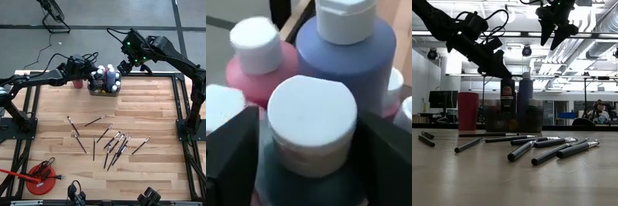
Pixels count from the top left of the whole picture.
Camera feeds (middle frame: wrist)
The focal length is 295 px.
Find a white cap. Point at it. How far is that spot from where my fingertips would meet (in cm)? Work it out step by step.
Where the fingertips would meet: at (307, 126), depth: about 11.0 cm
White cap: at (312, 113), depth: about 9.2 cm
Ahead = object depth - fingertip depth = 9.2 - 11.0 = -1.8 cm
Right of the fingertips: about 0.0 cm
Down from the fingertips: about -0.7 cm
Straight-line distance = sqrt(ahead^2 + right^2 + down^2) = sqrt((-1.8)^2 + 0.0^2 + (-0.7)^2) = 1.9 cm
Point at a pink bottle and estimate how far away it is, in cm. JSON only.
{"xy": [256, 58], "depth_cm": 15.9}
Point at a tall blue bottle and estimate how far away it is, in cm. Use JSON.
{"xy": [345, 45], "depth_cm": 13.7}
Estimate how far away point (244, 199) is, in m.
0.08
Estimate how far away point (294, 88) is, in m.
0.10
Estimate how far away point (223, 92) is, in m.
0.14
